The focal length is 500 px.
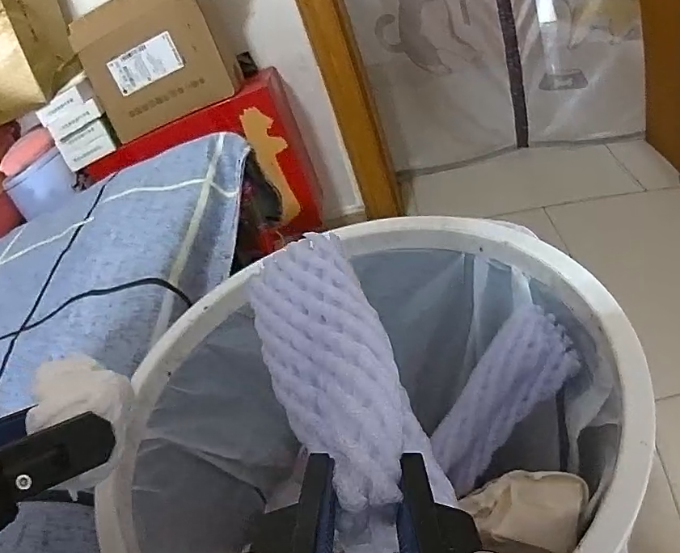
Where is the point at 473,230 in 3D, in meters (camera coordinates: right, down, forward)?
(0.069, -0.025, 0.252)

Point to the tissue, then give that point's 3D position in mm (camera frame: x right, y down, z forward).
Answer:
(78, 389), at (-96, 38, 160)

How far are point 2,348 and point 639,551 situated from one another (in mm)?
755

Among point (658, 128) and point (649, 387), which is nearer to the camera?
point (649, 387)

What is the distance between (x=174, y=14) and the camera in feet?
2.40

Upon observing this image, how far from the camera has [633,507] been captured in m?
0.12

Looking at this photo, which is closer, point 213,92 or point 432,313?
point 432,313

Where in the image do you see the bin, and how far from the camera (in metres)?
(631, 369), 0.156 metres

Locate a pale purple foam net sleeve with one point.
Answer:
(323, 360)

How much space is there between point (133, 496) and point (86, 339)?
0.13m

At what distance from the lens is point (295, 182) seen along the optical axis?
933mm

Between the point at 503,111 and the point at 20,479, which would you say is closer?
the point at 20,479

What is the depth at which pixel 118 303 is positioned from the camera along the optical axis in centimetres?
31.2

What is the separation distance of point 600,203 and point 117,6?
110.7 cm

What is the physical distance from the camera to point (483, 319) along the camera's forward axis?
258 millimetres

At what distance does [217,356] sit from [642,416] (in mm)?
218

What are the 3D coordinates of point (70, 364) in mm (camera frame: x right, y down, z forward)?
(-104, 30, 169)

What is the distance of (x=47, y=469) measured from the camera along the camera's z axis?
0.13 metres

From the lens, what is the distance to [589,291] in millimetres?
192

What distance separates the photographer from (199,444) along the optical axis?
0.25 metres
